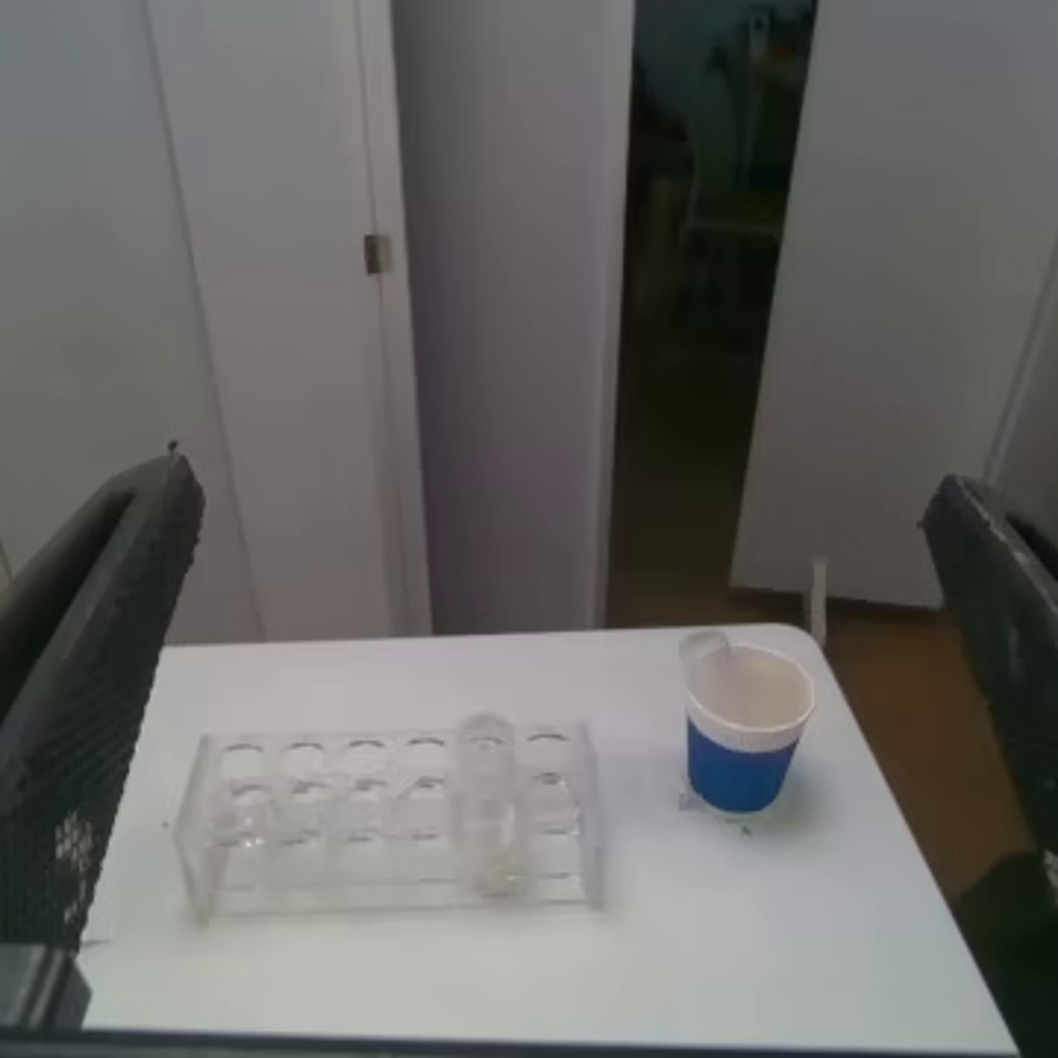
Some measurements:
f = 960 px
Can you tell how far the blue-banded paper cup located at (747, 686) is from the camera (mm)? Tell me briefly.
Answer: From the lens, the blue-banded paper cup located at (747, 686) is about 588 mm away.
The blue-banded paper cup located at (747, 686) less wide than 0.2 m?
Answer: yes
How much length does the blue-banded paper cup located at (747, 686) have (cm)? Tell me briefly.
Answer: End to end, the blue-banded paper cup located at (747, 686) spans about 10.3 cm.
